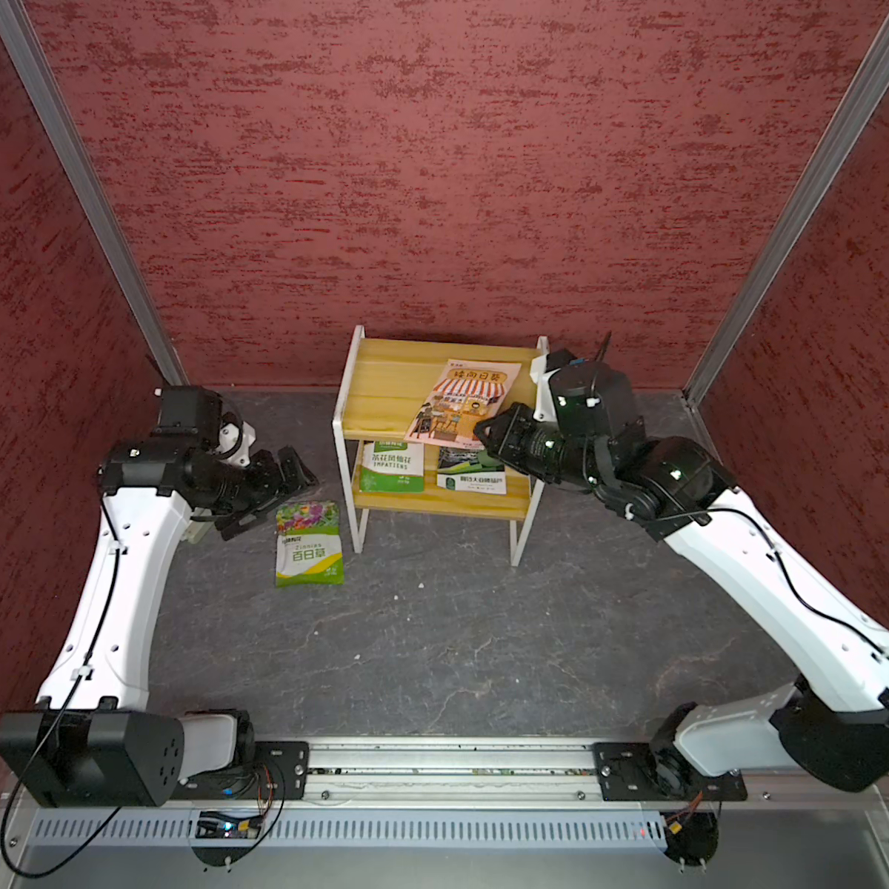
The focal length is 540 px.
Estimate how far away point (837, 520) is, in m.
0.856
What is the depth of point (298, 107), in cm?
80.8
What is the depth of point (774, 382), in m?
1.011
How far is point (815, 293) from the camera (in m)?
0.910
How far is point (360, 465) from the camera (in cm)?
89.3
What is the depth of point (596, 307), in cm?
110.0
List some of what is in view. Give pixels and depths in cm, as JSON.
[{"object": "green rose impatiens seed bag", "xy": [387, 466], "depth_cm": 89.2}, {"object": "green white zinnias seed bag", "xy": [310, 544], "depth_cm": 97.3}, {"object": "aluminium base rail", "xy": [435, 812], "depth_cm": 74.9}]
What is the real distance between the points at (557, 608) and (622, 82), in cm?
82.1
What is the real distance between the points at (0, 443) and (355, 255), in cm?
63.2
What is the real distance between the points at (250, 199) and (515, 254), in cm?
48.2
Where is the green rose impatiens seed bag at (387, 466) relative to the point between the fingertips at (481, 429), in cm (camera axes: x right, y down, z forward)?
-13.1, 5.7, 20.6
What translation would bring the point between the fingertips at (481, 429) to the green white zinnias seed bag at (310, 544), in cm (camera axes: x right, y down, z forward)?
-27.4, 20.2, 28.7
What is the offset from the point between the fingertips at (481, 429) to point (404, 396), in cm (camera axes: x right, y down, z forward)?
-10.0, -4.8, 7.9
